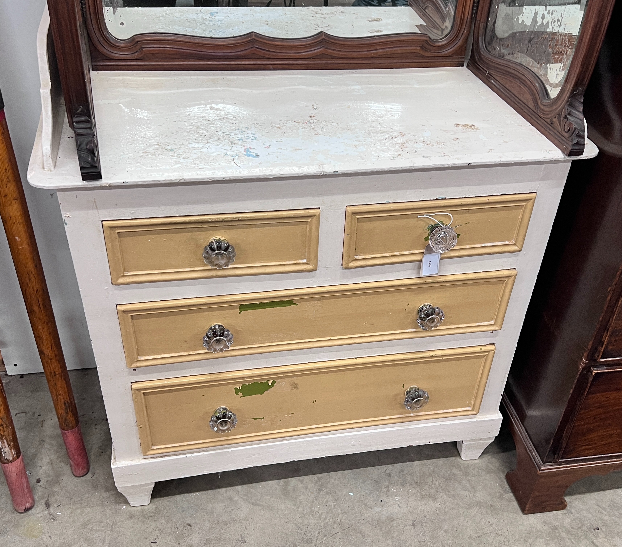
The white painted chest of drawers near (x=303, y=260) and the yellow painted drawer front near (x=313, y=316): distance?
around 0.13 meters
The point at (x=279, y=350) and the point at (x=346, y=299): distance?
around 0.16 meters
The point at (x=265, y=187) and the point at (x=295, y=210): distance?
around 0.07 meters
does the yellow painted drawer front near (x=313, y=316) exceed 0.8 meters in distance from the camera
yes
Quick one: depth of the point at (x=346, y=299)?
around 1.70 meters
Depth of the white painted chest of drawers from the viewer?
around 1.63 meters
